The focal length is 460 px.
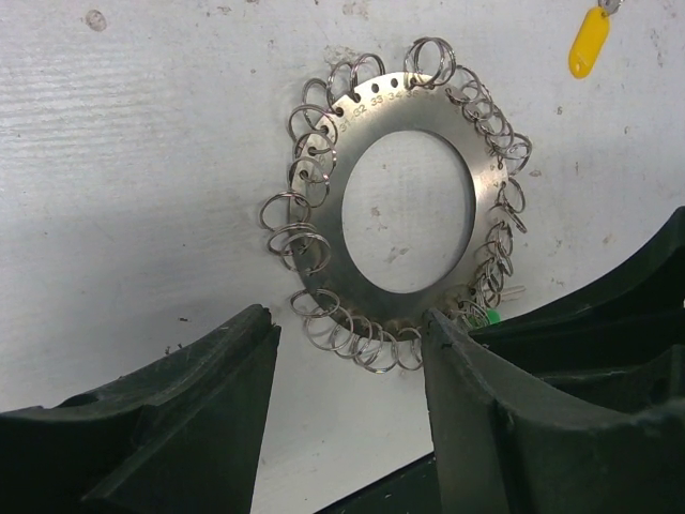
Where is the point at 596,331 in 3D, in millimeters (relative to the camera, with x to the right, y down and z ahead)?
(99, 29, 175)

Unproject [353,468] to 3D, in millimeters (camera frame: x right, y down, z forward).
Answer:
(6, 117, 253)

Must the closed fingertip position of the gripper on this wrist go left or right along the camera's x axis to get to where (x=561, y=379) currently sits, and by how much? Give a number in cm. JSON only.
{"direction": "right", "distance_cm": 8.1}

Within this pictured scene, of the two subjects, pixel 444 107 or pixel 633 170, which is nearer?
pixel 444 107

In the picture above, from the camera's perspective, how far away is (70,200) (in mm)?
173

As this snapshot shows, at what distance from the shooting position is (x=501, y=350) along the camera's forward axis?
20.8 centimetres

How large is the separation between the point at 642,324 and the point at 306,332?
0.143m

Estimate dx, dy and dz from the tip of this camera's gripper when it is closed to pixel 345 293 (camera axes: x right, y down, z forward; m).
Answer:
(0.000, 0.000, 0.084)

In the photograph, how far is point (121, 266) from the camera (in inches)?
7.25

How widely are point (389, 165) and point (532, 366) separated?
118mm

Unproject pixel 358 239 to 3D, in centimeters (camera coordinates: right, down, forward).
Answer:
(0.8, -0.9, 23.4)

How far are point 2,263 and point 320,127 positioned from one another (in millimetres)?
135

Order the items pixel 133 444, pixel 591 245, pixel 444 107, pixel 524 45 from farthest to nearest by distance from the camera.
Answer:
1. pixel 591 245
2. pixel 524 45
3. pixel 444 107
4. pixel 133 444

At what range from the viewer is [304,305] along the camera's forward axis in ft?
0.737

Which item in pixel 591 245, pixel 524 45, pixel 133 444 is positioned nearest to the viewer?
pixel 133 444

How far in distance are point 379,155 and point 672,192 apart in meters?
0.291

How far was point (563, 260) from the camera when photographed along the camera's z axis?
315mm

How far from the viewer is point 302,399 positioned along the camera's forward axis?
23.2 cm

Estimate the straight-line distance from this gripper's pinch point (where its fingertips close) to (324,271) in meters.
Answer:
0.078

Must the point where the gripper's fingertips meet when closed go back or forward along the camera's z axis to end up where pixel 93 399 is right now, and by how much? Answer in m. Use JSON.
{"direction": "back", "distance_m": 0.074}

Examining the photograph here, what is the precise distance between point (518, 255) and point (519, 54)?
4.77 inches

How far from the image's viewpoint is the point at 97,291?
0.595ft

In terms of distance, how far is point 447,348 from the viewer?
0.342ft

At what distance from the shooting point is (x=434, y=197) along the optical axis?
0.832 feet

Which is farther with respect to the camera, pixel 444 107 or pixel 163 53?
pixel 444 107

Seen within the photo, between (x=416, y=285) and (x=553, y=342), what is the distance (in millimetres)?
84

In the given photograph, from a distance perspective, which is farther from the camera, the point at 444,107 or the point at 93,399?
the point at 444,107
